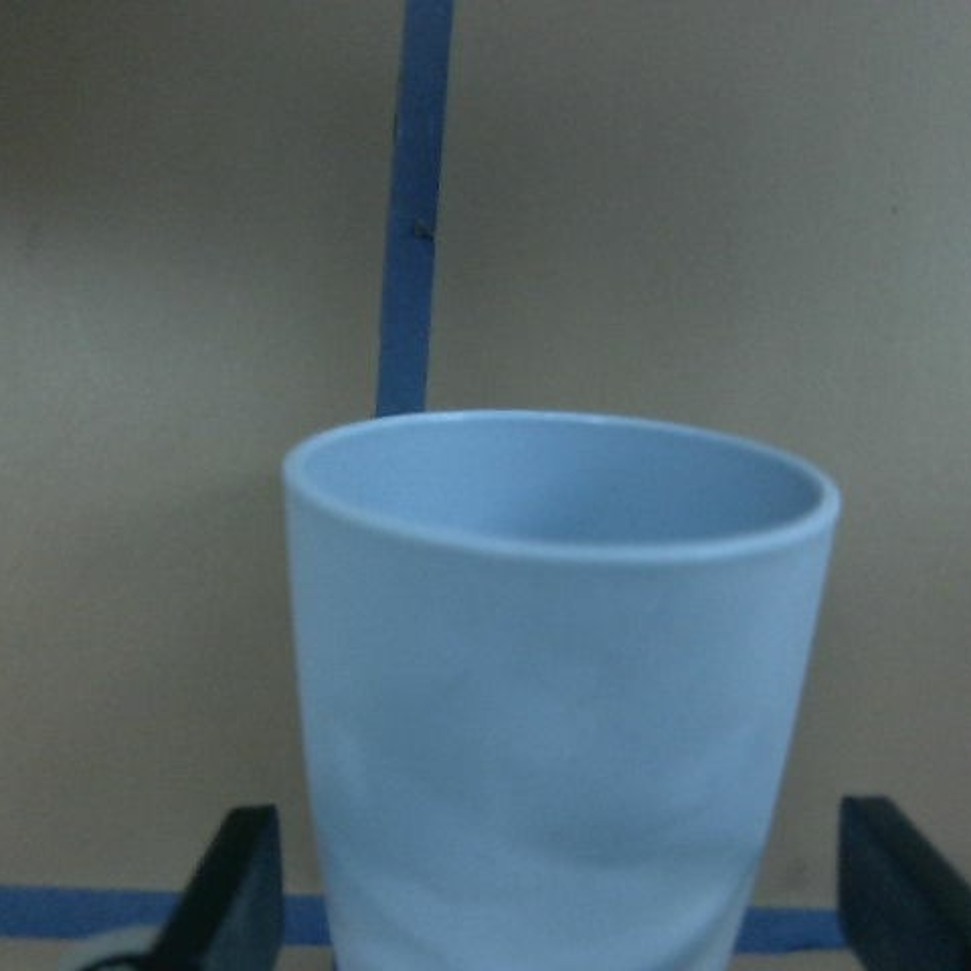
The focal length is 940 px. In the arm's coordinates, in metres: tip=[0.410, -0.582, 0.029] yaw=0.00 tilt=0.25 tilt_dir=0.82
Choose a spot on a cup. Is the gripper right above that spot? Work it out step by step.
Cup: at (557, 607)
Spot straight below the gripper: (553, 827)
Gap right in the image ≈ -0.007 m
Gap up in the image ≈ 0.040 m
Image right, in the arm's axes = (cos(yaw), sin(yaw)) = (cos(0.00), sin(0.00)) = (1.000, 0.000)
Image up, in the arm's axes = (-sin(yaw), cos(yaw)) = (0.000, 1.000)
Move = gap right × image right + gap up × image up = -0.007 × (1.000, 0.000) + 0.040 × (0.000, 1.000) = (-0.007, 0.040) m
Target = tip + move = (0.410, -0.582) + (-0.007, 0.040) = (0.403, -0.542) m
Distance to move = √((-0.007)² + 0.040²) = 0.041 m
Lined up (within 0.02 m)? 0.041 ≥ 0.02, so no
